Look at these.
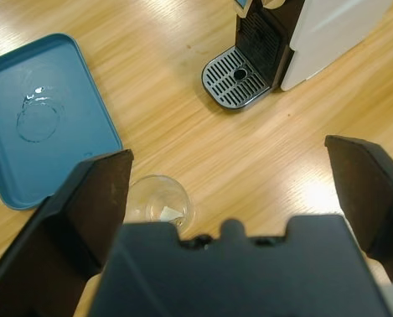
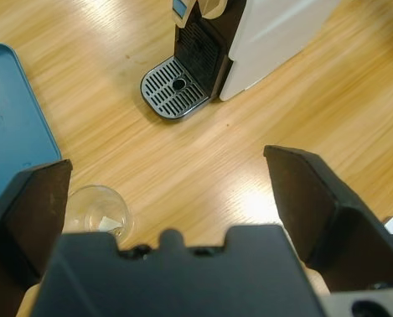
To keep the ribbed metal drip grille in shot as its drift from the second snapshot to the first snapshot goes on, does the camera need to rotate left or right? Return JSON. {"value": "right"}
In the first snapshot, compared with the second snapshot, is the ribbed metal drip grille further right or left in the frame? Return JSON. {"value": "right"}
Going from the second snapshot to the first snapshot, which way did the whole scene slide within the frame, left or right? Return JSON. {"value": "right"}
